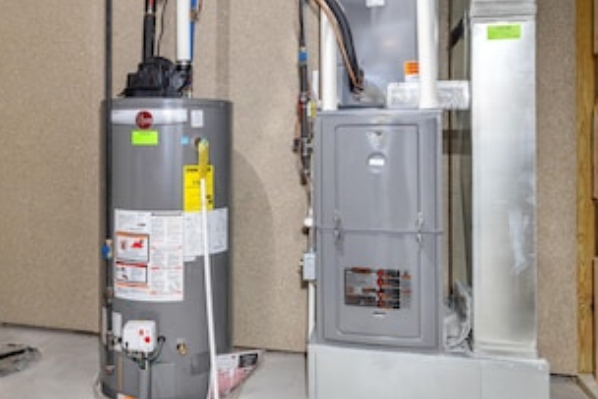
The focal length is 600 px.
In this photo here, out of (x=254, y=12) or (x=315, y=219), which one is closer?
(x=315, y=219)

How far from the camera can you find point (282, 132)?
3.01m

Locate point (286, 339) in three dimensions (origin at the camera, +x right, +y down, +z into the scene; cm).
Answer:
(-8, 69, 314)

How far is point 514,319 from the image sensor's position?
7.44ft

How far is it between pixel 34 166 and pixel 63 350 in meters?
1.01

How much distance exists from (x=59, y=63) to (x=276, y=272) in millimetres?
1635

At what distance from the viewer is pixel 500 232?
225 centimetres

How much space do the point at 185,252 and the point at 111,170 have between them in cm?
45

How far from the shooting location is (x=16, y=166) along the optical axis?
3239mm

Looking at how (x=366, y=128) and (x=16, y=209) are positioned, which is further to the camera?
(x=16, y=209)

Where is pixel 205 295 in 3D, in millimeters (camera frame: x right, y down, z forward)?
(-383, 377, 2424)

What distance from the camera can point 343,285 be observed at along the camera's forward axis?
2317mm

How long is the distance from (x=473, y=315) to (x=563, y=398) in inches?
33.1

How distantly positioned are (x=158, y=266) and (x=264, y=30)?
1.34 metres

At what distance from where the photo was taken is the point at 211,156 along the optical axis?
244 cm

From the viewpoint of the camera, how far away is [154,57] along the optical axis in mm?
2408

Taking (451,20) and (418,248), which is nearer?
(418,248)

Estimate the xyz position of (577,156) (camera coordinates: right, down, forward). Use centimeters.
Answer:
(124, -21, 289)

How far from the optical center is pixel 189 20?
2645mm

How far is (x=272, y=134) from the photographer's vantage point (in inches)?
119

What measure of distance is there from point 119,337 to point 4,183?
4.74ft
